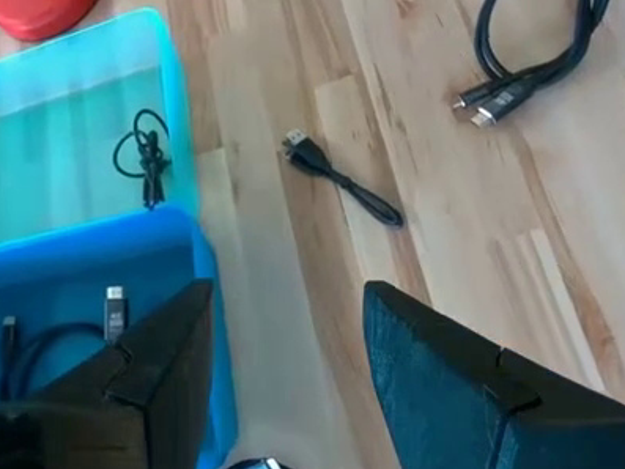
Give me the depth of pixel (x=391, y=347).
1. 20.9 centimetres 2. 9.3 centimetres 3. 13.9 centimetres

2.

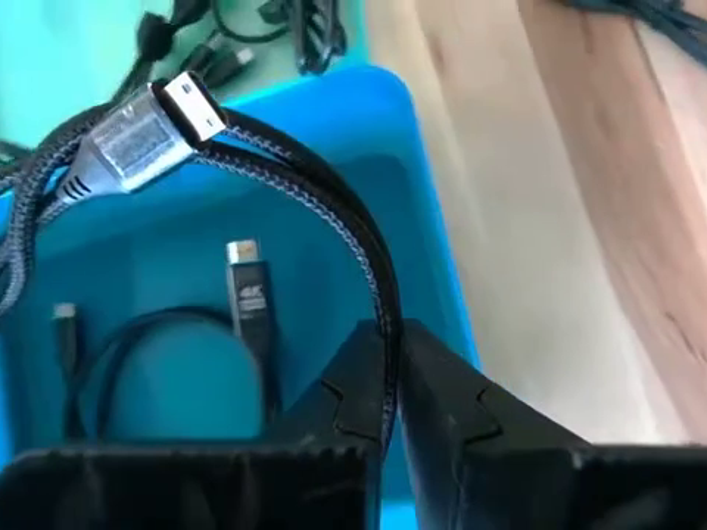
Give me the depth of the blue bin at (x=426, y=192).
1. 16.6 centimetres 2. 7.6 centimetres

1.

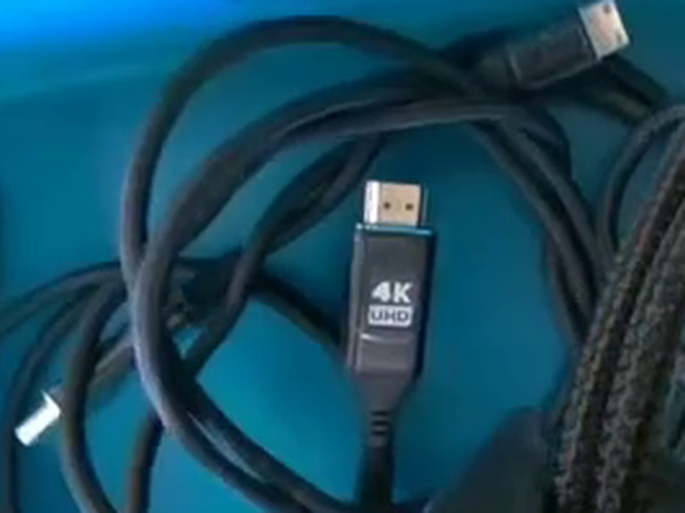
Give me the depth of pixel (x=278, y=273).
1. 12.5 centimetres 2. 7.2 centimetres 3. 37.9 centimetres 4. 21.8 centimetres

4.

